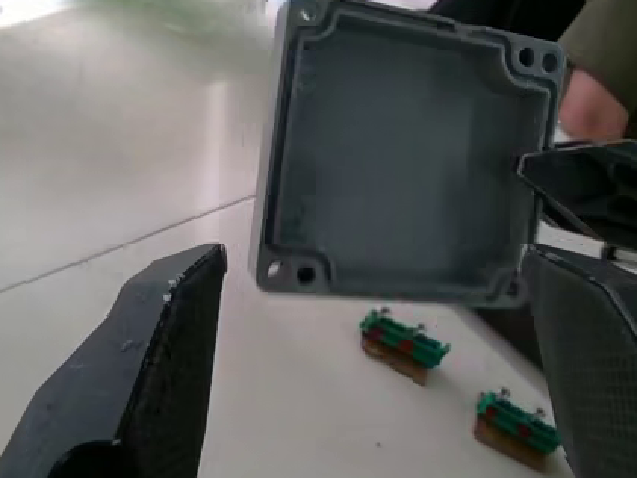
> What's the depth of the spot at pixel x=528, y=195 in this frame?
Depth: 6.1 in.
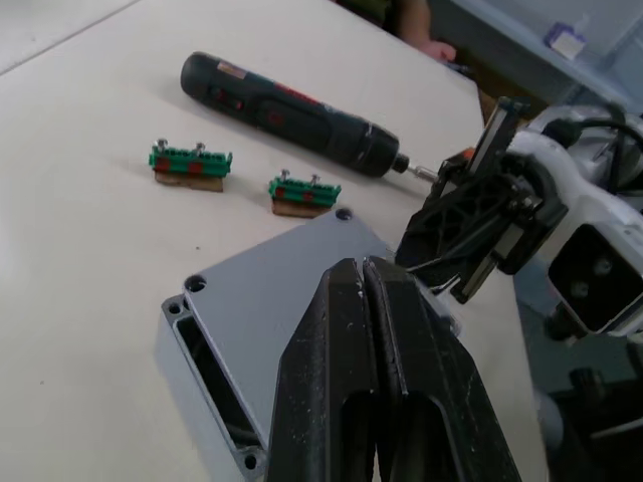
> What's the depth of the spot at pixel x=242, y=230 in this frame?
Depth: 9.6 in.
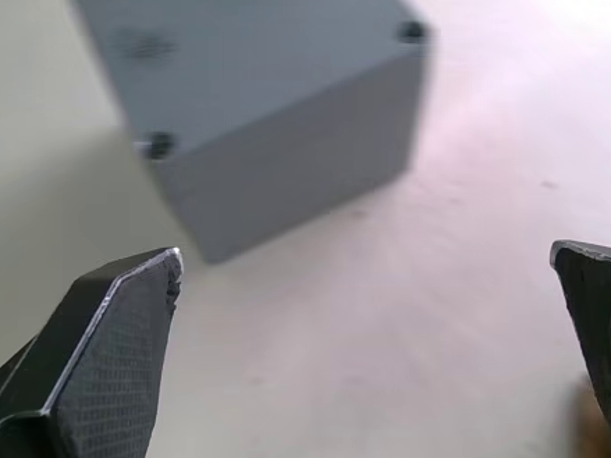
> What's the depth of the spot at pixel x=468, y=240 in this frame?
Depth: 6.4 in.
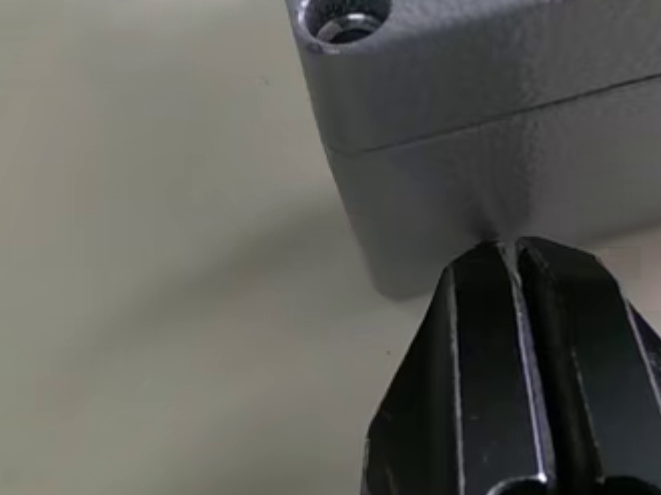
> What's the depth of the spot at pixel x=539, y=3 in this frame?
Depth: 2.4 in.
